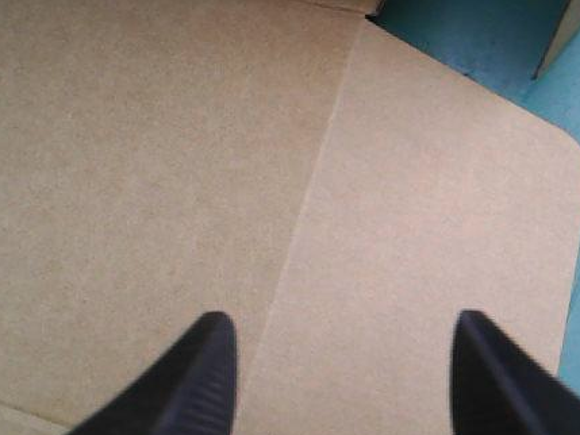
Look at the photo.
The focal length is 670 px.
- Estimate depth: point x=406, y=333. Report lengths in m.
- about 0.231 m
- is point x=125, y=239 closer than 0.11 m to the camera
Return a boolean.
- false
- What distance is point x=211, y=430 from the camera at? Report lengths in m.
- about 0.105 m
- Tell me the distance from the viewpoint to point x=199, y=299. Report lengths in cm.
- about 24.0 cm
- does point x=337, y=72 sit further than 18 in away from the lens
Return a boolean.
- false
